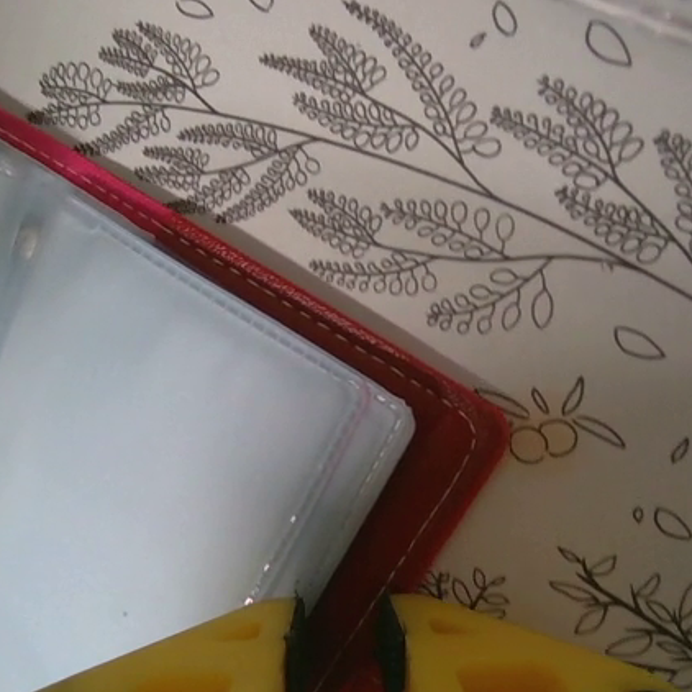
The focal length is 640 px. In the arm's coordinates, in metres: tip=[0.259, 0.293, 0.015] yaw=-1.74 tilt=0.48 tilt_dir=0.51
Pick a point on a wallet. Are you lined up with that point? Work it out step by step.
Wallet: pixel (94, 437)
Where the gripper would land: (345, 623)
Offset right in the image ≈ -0.039 m
Offset up in the image ≈ 0.027 m
Image right, in the arm's axes = (cos(yaw), sin(yaw)) = (cos(-1.74), sin(-1.74)) = (-0.168, -0.986)
Image up, in the arm's axes = (-sin(yaw), cos(yaw)) = (0.986, -0.168)
Move = offset right * image right + offset up * image up = -0.039 * (-0.168, -0.986) + 0.027 * (0.986, -0.168) = (0.033, 0.034) m
Goal = tip + move = (0.259, 0.293) + (0.033, 0.034) = (0.292, 0.327) m
Distance to move = sqrt(0.033^2 + 0.034^2) = 0.047 m
Lined up (within 0.02 m)? 0.047 >= 0.02, so no
